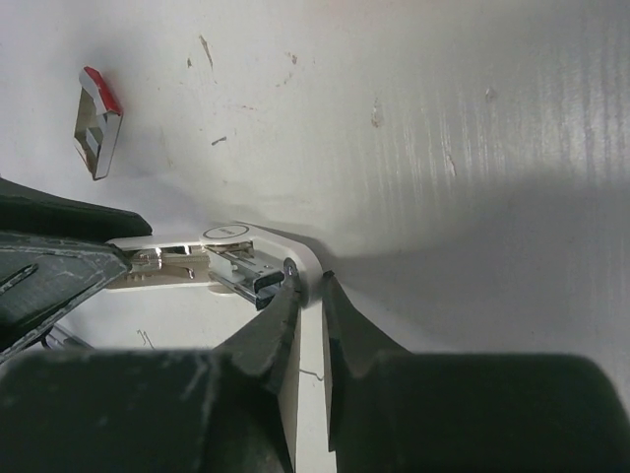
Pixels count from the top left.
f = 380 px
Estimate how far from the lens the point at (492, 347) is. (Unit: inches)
4.6 inches.
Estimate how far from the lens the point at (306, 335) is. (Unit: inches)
7.0 inches.
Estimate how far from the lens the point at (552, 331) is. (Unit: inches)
4.1 inches.
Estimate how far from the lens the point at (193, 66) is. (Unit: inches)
7.3 inches.
